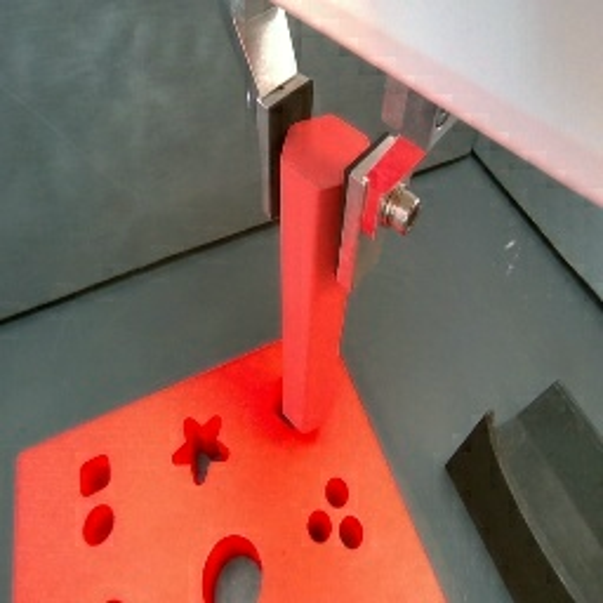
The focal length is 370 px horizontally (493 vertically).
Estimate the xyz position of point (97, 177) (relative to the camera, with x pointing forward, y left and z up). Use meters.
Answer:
(0.356, 0.191, 0.092)

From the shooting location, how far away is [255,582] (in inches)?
9.85

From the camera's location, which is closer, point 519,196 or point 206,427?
point 206,427

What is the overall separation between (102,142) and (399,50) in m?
0.358

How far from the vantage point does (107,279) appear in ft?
1.213

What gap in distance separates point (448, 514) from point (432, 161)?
0.329m

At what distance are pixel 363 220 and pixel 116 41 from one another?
1.126 feet

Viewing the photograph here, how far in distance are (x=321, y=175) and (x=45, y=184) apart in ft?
1.084

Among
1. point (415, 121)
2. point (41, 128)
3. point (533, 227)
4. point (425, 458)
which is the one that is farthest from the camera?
point (533, 227)

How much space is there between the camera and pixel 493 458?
0.245 m

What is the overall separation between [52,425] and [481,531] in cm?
34.9

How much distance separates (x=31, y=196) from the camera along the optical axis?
1.117 feet

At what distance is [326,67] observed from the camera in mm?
416

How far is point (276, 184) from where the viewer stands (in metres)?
0.144

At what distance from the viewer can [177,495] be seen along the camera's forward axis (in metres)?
0.236

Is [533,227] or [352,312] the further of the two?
[533,227]

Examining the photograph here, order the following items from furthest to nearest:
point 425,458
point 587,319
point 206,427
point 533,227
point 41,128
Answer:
point 533,227, point 587,319, point 41,128, point 425,458, point 206,427

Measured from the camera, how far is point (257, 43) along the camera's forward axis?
0.124m

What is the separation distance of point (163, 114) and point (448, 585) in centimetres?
39.5

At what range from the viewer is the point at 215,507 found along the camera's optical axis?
0.767ft

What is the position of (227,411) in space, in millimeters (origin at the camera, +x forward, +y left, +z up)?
(265, 48, -58)

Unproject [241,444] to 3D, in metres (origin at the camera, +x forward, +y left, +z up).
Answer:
(0.254, 0.037, -0.072)
